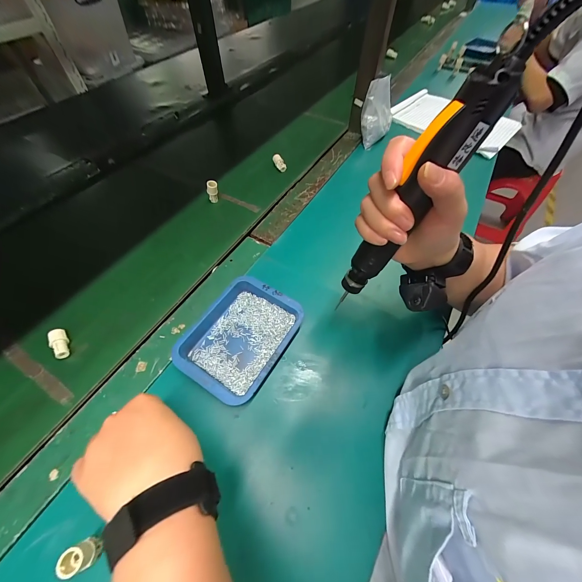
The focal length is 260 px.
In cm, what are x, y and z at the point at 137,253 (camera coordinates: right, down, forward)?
(-24.6, -6.0, 41.9)

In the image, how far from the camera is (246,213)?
52.7 centimetres

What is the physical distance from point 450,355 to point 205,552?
237 millimetres

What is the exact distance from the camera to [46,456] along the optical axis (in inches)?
11.29

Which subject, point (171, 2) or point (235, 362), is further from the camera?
point (171, 2)

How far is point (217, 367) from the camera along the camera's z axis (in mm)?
342

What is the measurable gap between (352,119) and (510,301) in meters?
0.592

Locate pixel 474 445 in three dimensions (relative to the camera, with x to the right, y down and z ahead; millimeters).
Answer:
(119, 101, 170)

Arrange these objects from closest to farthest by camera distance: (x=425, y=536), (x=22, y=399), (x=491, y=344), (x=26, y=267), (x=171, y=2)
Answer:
(x=425, y=536) → (x=491, y=344) → (x=22, y=399) → (x=26, y=267) → (x=171, y=2)

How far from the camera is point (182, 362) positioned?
12.91 inches

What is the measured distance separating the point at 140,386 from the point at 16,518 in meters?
0.150

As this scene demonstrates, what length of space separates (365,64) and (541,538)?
739 mm

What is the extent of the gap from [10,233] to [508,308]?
845 millimetres

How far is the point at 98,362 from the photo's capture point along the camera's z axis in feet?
1.166

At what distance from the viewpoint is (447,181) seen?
0.600 ft

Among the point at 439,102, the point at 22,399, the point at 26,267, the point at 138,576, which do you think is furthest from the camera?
the point at 439,102

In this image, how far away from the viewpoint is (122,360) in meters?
0.350

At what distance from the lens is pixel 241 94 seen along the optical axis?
0.799 m

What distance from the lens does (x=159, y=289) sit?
0.415 meters

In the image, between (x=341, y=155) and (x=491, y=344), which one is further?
(x=341, y=155)

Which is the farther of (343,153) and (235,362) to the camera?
(343,153)

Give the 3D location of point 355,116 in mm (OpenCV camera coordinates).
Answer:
(155, -420, 630)

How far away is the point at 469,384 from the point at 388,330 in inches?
7.30
